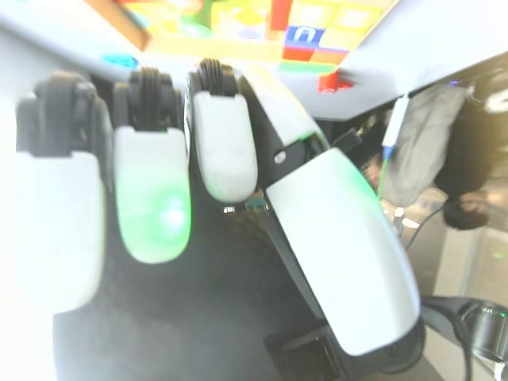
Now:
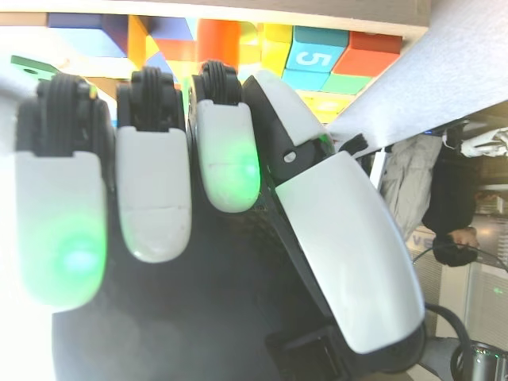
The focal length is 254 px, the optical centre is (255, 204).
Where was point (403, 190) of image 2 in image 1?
[417, 148]
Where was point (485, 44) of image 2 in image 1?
out of view
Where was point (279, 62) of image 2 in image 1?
out of view
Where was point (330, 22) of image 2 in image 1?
out of view
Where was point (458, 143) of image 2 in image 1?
[486, 95]
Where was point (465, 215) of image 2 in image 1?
[480, 177]
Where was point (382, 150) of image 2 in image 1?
[404, 96]
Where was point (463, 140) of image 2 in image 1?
[492, 93]
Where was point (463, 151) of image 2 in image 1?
[491, 105]
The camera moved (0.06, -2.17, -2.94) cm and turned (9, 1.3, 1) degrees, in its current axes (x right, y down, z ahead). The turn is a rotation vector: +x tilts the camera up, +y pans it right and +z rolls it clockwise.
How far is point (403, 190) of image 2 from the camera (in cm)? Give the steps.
Match in image 1: (417, 148)
Lens distortion: small
Corrected for the turn = (417, 148) rotated by (-9, -1.3, -1) degrees = (405, 187)
Parallax in y = 187 - 190 = -3 px, too small to triangulate
Depth by eye ~ 133.0 cm
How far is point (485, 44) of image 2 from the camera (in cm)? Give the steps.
Match in image 1: out of view, so can't triangulate
Depth by eye ~ 17.0 cm
